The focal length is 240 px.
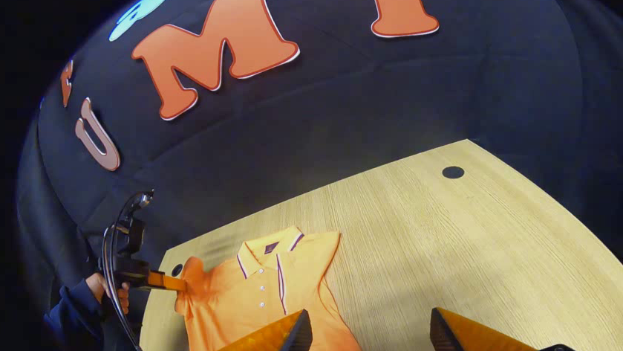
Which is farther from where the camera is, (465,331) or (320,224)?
(320,224)

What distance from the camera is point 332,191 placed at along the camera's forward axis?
62.4 cm

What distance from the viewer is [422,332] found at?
217 millimetres

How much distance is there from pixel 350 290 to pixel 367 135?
39.9 centimetres

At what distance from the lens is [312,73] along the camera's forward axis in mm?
460

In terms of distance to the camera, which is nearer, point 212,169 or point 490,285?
point 490,285

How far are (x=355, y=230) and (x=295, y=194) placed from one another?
0.836 ft

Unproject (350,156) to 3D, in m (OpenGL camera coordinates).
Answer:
(0.098, 0.056, -0.600)

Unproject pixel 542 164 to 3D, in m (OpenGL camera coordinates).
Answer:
(0.647, 0.077, -0.448)

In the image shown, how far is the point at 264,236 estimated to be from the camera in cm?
57.2

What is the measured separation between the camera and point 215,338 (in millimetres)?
327

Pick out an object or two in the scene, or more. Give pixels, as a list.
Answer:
- dark sleeve (71, 309)

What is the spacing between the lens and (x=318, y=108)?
512 mm

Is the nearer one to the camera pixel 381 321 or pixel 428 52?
pixel 381 321

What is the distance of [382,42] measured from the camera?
1.359ft

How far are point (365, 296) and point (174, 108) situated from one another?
0.583 metres

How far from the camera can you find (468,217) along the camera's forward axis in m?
0.358

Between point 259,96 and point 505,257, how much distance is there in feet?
1.868
